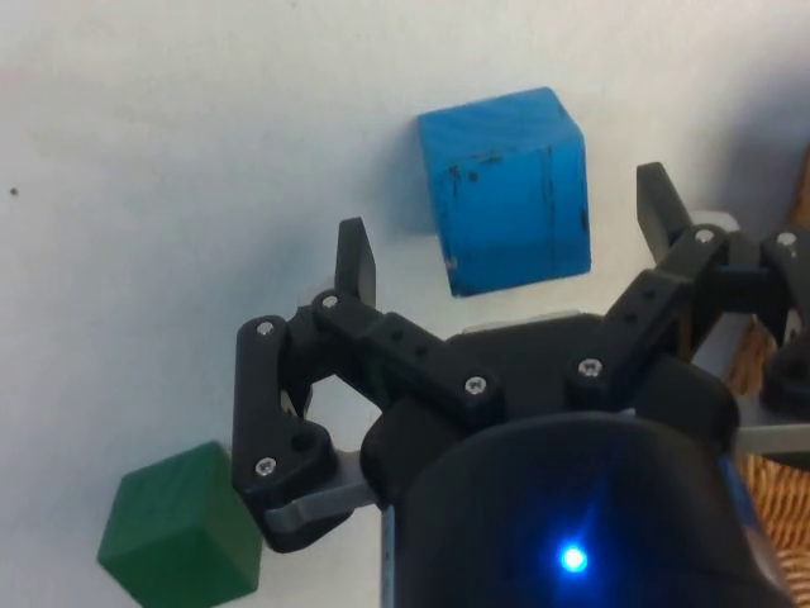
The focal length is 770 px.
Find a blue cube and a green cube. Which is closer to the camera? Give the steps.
Blue cube: pixel (504, 157), depth ≈ 23.3 cm
Green cube: pixel (181, 544), depth ≈ 32.0 cm
Depths: 23.3 < 32.0
Closer: blue cube
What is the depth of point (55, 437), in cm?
34.9
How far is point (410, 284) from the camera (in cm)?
31.9
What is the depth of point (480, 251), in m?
0.25
